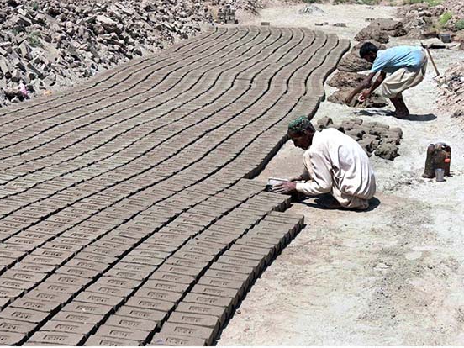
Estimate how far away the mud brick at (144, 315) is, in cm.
403.5
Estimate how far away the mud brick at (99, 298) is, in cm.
419.5
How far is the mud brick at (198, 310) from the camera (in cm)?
412.5
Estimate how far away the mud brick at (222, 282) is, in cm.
447.3
